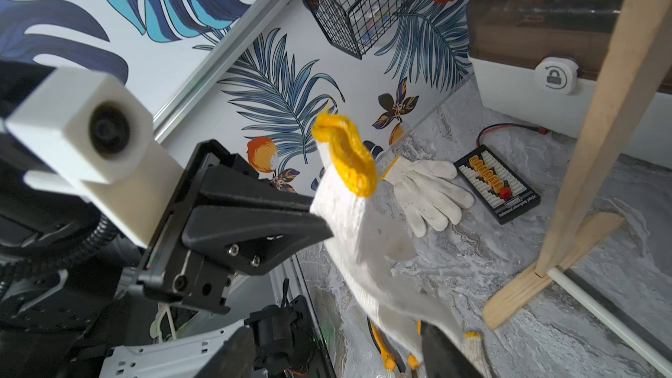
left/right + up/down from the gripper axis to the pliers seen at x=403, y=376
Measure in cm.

right: 9.7, then down: 31.2

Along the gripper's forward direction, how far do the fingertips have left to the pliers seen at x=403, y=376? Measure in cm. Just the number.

16.9

